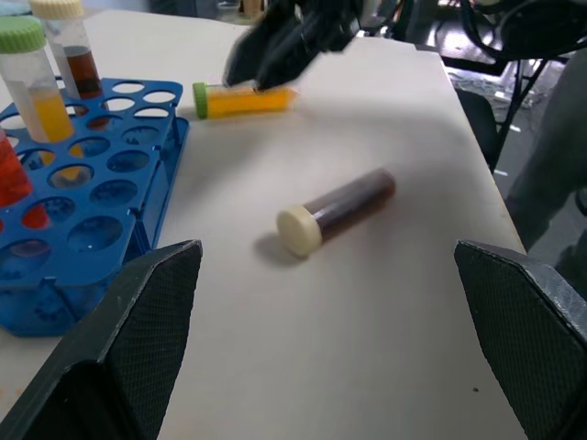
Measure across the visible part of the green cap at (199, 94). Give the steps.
Real span ≈ 3.5 cm
Edge pixels: (199, 82), (199, 117)
Span in the image = 117 − 82 = 35 px
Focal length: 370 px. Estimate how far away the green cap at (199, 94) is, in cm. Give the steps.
Distance from the camera = focal length × real span ÷ span in the image = 370 × 3.5 ÷ 35 = 37.0 cm
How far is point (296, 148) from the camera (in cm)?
35.2
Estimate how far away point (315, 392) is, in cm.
17.9
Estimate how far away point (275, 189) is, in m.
0.301
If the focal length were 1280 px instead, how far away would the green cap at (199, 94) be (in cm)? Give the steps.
Distance from the camera = focal length × real span ÷ span in the image = 1280 × 3.5 ÷ 35 = 128.0 cm
